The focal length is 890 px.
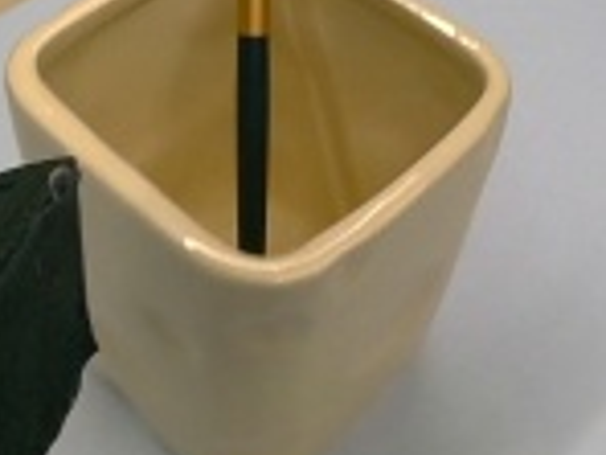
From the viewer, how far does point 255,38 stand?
0.197 m

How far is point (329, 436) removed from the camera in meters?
0.228

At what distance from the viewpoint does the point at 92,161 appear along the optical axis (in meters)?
0.160

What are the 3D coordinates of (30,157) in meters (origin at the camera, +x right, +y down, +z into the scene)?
(-0.054, -0.014, 0.178)

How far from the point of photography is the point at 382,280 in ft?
0.576

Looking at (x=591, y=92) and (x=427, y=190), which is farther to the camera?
(x=591, y=92)

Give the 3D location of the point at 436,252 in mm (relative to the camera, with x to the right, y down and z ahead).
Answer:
(29, 5, 195)

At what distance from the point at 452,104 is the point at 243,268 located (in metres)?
0.071

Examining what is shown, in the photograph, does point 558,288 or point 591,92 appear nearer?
point 558,288

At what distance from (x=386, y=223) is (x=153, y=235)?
0.041 m

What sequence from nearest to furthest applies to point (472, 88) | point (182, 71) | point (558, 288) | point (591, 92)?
point (472, 88)
point (182, 71)
point (558, 288)
point (591, 92)

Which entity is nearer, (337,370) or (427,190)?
(427,190)

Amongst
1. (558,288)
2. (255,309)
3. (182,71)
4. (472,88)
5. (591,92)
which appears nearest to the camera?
(255,309)

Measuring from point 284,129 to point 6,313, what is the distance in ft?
0.561

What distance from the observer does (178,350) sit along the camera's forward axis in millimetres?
180

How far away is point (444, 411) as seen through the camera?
25.6 cm

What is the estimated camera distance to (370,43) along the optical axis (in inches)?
8.12

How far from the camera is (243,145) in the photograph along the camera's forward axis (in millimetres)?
198

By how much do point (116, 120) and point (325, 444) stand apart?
9.9 centimetres

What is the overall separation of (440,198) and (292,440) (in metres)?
0.071

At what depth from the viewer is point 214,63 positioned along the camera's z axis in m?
0.228

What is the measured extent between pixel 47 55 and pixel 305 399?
89mm

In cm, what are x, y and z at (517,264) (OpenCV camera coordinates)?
(7.0, 1.2, 28.9)
